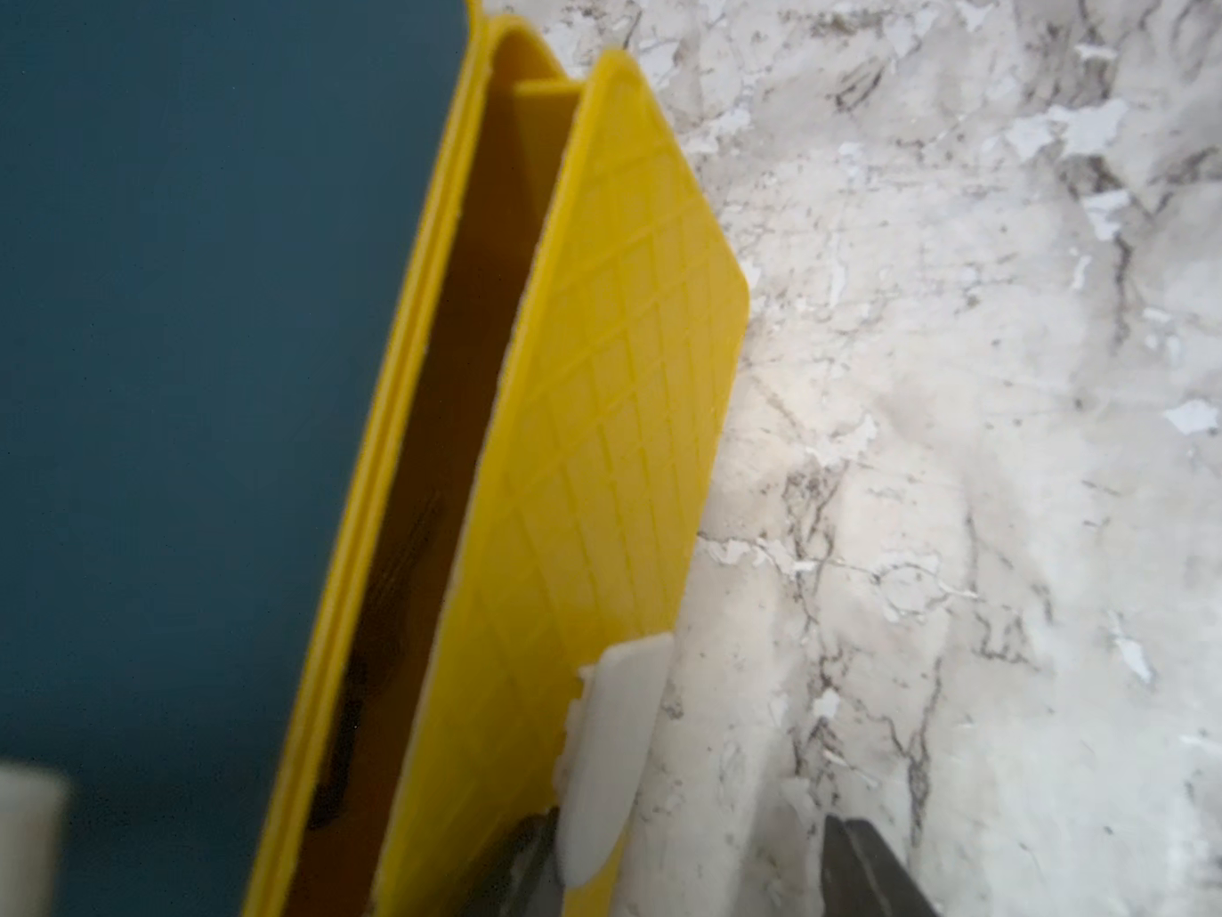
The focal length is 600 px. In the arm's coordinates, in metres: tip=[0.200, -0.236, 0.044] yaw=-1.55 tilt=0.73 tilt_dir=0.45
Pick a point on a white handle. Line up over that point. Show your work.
White handle: at (612, 761)
Spot straight below the gripper: (748, 782)
Gap right in the picture ≈ -0.015 m
Gap up in the picture ≈ 0.009 m
Picture right, in the arm's axes = (cos(yaw), sin(yaw)) = (cos(-1.55), sin(-1.55)) = (0.021, -1.000)
Picture up, in the arm's axes = (-sin(yaw), cos(yaw)) = (1.000, 0.021)
Move = gap right * picture right + gap up * picture up = -0.015 * (0.021, -1.000) + 0.009 * (1.000, 0.021) = (0.009, 0.015) m
Goal = tip + move = (0.200, -0.236) + (0.009, 0.015) = (0.209, -0.221) m
Length of the move = sqrt(0.009^2 + 0.015^2) = 0.017 m
Lined up before the move (within 0.02 m)? 0.017 < 0.02, so yes
